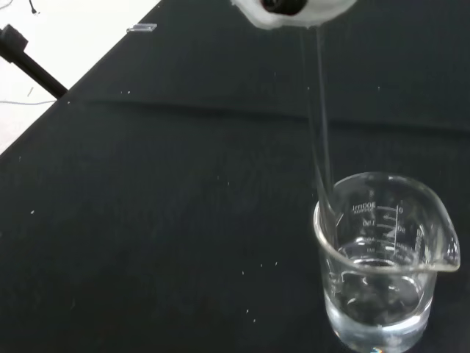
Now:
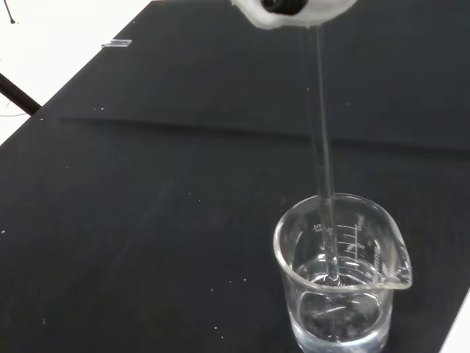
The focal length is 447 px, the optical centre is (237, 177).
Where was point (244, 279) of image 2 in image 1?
[276, 263]
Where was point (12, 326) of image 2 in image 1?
[43, 305]
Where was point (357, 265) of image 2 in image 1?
[395, 250]
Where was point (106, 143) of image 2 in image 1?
[133, 126]
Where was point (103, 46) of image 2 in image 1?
[128, 31]
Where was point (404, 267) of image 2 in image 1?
[452, 249]
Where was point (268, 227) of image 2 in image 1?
[299, 211]
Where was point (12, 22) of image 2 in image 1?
[34, 11]
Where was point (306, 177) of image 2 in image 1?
[338, 161]
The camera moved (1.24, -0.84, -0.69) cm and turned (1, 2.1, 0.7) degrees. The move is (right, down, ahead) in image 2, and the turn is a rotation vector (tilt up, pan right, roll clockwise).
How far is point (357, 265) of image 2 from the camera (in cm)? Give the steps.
In image 1: (395, 250)
Lens distortion: small
With the camera's turn undone = (395, 250) rotated by (-1, -2.1, -0.7) degrees = (378, 255)
Parallax in x = 378 − 357 = 21 px
Pixels from centre = 378 − 237 = 141 px
Depth = (focal length × move right − pixels from centre × move ahead) / parallax = (447 × 1.24 − 141 × (-0.69)) / 21 = (554.28 − (-97.29)) / 21 = 651.57 / 21 = 31.0 cm
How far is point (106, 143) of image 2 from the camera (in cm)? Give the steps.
In image 1: (133, 126)
Lens distortion: small
With the camera's turn undone = (133, 126) rotated by (-1, -2.1, -0.7) degrees = (115, 135)
Parallax in x = 115 − 106 = 9 px, too small to triangulate
Depth by eye ≈ 51.2 cm
